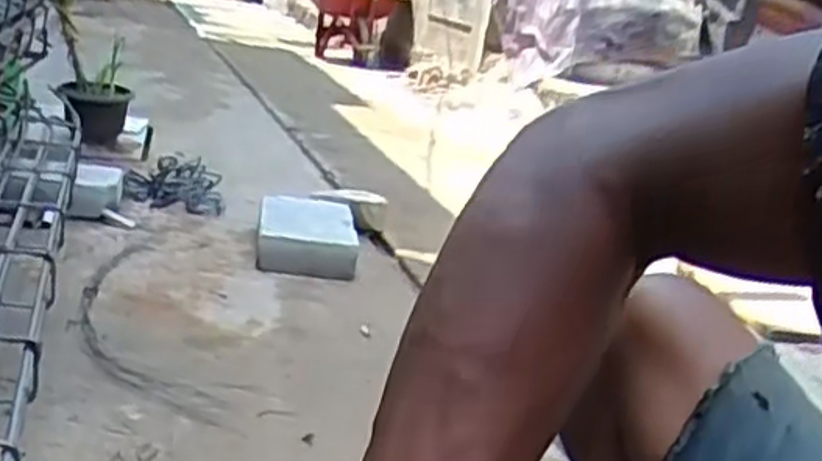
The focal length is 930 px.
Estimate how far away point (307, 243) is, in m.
1.906
